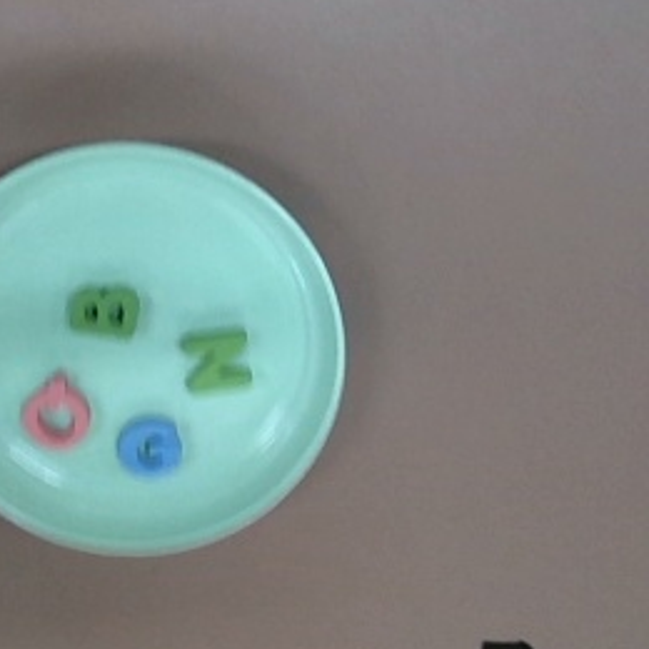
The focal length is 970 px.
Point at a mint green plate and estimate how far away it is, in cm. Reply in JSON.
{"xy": [131, 320], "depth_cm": 46.0}
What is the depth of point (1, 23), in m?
0.424
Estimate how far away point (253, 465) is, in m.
0.479
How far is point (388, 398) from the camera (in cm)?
48.3
